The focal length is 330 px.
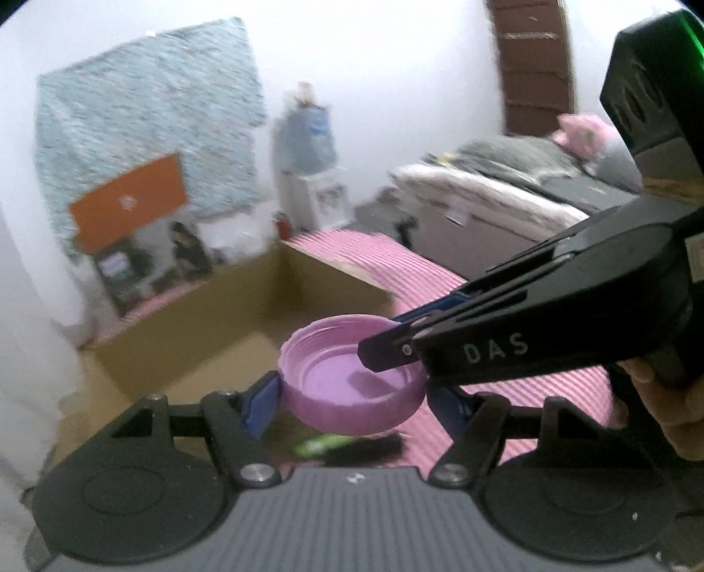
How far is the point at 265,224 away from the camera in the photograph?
2066 millimetres

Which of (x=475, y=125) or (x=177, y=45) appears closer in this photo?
(x=177, y=45)

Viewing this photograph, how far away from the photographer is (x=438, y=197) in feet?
2.705

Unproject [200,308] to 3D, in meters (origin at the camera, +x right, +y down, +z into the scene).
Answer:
(-0.214, 0.009, 0.424)

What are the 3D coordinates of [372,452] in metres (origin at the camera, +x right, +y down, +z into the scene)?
(0.017, 0.140, 0.286)

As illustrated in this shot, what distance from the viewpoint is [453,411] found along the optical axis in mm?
107

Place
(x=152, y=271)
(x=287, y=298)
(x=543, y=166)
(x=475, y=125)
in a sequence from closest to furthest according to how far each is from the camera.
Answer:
(x=287, y=298)
(x=543, y=166)
(x=152, y=271)
(x=475, y=125)

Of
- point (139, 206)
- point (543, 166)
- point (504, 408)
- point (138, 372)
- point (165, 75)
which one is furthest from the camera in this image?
point (165, 75)

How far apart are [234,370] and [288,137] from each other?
1773 mm

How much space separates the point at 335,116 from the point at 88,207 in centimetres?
164.8

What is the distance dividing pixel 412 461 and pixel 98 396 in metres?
0.350

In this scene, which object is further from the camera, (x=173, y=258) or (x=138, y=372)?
(x=173, y=258)

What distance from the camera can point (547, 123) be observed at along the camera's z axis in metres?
2.375

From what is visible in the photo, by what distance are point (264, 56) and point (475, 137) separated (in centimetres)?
203.9

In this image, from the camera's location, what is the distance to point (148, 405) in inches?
3.24

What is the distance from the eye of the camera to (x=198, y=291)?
0.415 metres

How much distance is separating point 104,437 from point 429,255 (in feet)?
3.280

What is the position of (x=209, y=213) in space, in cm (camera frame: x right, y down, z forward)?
(-89.0, -54.4, 183.8)

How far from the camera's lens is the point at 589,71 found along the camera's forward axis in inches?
66.87

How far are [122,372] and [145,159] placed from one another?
66.12 inches

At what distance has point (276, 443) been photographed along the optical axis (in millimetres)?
289

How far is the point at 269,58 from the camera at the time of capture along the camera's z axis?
1567 millimetres

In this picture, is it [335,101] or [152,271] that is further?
[335,101]
